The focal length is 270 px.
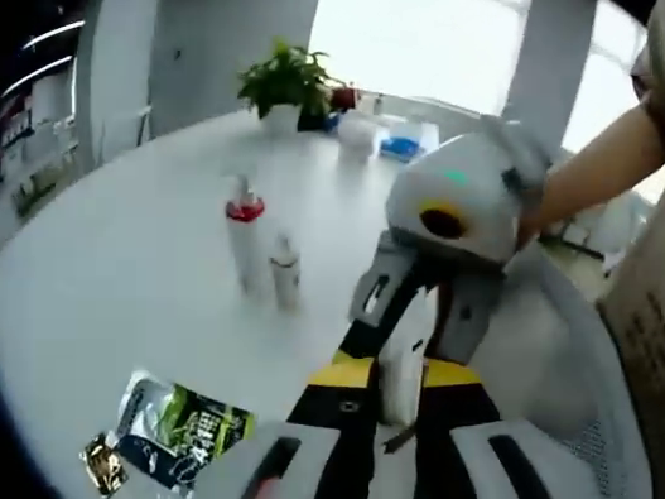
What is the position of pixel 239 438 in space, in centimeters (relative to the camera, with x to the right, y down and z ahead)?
(-10.0, 17.8, 19.8)

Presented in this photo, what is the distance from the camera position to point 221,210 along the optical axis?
511 millimetres

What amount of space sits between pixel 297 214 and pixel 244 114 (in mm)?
1171

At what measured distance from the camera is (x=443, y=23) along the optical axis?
4.692 feet

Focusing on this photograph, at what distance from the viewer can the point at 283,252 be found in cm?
26.8

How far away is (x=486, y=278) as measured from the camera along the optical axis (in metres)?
0.144

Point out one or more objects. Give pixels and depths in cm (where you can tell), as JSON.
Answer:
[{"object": "gold packet", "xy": [104, 468]}, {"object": "small white bottle", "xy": [285, 270], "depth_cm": 27.9}, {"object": "potted plant", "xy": [289, 80], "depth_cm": 80.4}, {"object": "white tube", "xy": [398, 379]}, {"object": "red-capped bottle", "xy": [245, 243], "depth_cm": 27.9}, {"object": "white table", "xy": [107, 301]}]

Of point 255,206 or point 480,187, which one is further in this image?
point 255,206

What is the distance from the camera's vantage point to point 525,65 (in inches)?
51.21

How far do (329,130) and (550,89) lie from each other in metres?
1.894

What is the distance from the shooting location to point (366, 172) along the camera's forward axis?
0.731 metres

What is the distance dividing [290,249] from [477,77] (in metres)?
2.230

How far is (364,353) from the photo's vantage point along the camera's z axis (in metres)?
0.153

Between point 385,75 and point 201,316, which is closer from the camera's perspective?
point 201,316

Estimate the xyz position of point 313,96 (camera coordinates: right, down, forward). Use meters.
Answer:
(-0.092, -0.555, 0.868)

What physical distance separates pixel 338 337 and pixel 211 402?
0.169 m

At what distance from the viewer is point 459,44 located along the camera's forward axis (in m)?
1.484

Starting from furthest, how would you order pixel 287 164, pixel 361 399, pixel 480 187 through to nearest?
pixel 287 164 > pixel 480 187 > pixel 361 399
